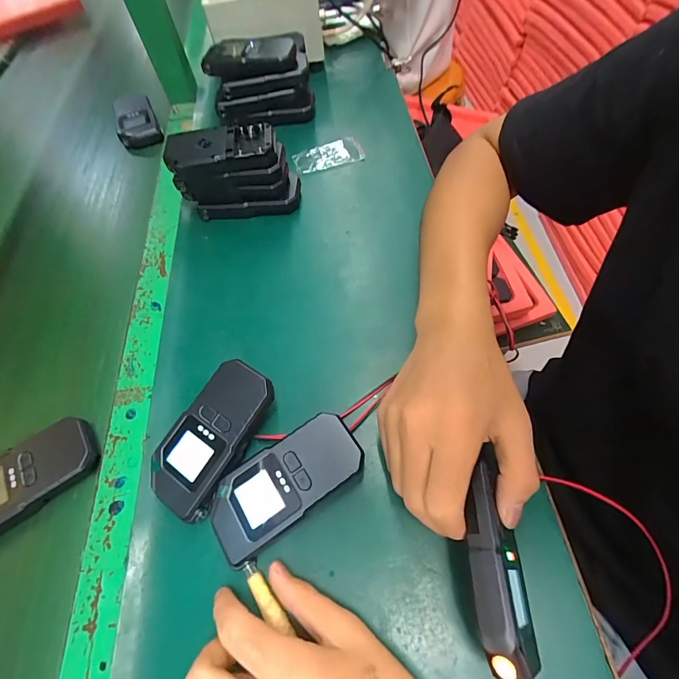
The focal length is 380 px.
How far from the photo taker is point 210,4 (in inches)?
19.81

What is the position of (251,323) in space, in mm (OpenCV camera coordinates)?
(-87, -16, 372)

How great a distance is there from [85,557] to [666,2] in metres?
1.449

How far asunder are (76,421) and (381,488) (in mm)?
265

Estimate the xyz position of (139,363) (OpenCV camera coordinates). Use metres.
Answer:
(-0.190, 0.023, 0.358)

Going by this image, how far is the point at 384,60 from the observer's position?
22.75 inches

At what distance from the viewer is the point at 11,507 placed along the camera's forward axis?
291 millimetres

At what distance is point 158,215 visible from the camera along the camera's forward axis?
0.462 m

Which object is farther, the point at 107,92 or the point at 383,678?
the point at 107,92

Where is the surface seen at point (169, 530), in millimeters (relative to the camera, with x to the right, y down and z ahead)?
(-128, 144, 282)

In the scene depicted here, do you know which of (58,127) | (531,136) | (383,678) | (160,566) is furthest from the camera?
(58,127)

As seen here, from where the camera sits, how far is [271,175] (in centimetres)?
39.6

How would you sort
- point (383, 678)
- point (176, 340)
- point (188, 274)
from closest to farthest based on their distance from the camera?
point (383, 678) < point (176, 340) < point (188, 274)

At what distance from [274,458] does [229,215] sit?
0.296 m

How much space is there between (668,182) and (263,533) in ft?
1.136

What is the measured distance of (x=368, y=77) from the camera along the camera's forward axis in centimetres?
56.1

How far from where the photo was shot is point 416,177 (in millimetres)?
474

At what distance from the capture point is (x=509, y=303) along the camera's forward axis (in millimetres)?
633

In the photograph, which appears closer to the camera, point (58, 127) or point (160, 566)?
point (160, 566)

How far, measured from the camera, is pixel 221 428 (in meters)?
0.290

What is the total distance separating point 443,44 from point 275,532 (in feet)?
3.997

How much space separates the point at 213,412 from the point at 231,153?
0.259 m
